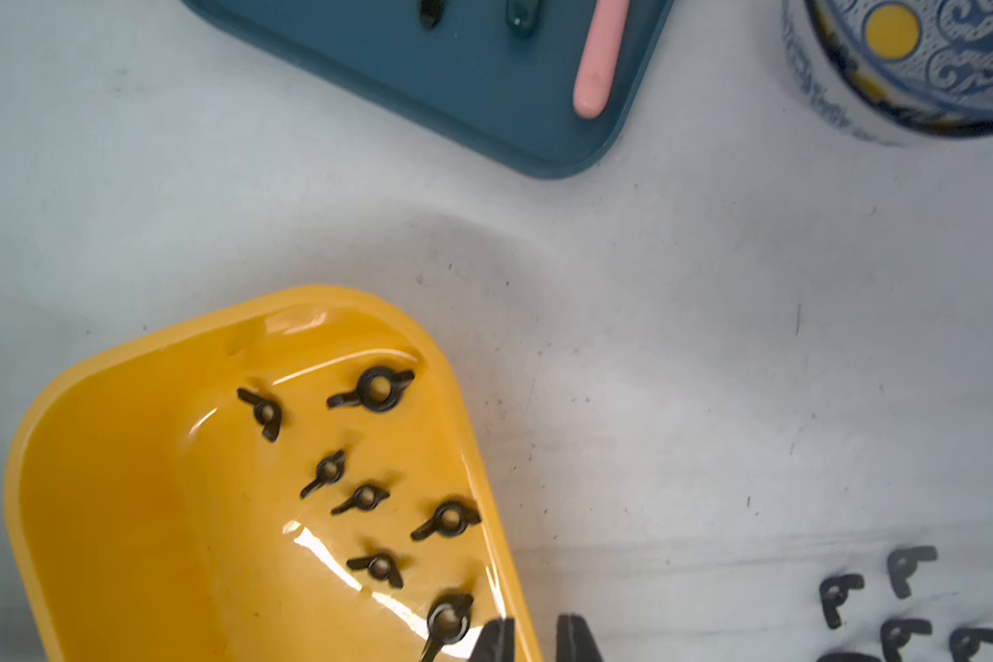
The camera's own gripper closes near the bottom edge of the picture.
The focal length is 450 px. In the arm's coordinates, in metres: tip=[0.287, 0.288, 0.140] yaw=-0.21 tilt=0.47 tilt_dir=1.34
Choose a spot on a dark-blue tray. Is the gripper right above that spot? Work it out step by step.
Dark-blue tray: pixel (486, 87)
Spot straight below the gripper: (540, 498)
Offset right in the picture ≈ -0.026 m
Offset up in the picture ≈ 0.181 m
Picture right, in the arm's axes = (cos(yaw), sin(yaw)) = (cos(-0.21), sin(-0.21)) = (0.978, -0.208)
Picture up, in the arm's axes = (-sin(yaw), cos(yaw)) = (0.208, 0.978)
Move = offset right * picture right + offset up * picture up = -0.026 * (0.978, -0.208) + 0.181 * (0.208, 0.978) = (0.012, 0.182) m
New position = tip + move = (0.287, 0.288) + (0.012, 0.182) = (0.299, 0.470) m
Length of the move = sqrt(0.012^2 + 0.182^2) = 0.182 m
Lined up (within 0.02 m)? 0.182 >= 0.02, so no
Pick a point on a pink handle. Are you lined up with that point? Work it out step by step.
Pink handle: pixel (594, 81)
Spot straight below the gripper: (540, 498)
Offset right in the picture ≈ 0.023 m
Offset up in the picture ≈ 0.176 m
Picture right, in the arm's axes = (cos(yaw), sin(yaw)) = (cos(-0.21), sin(-0.21)) = (0.978, -0.208)
Picture up, in the arm's axes = (-sin(yaw), cos(yaw)) = (0.208, 0.978)
Move = offset right * picture right + offset up * picture up = 0.023 * (0.978, -0.208) + 0.176 * (0.208, 0.978) = (0.059, 0.167) m
New position = tip + move = (0.287, 0.288) + (0.059, 0.167) = (0.346, 0.455) m
Length of the move = sqrt(0.059^2 + 0.167^2) = 0.177 m
Lined up (within 0.02 m)? 0.177 >= 0.02, so no
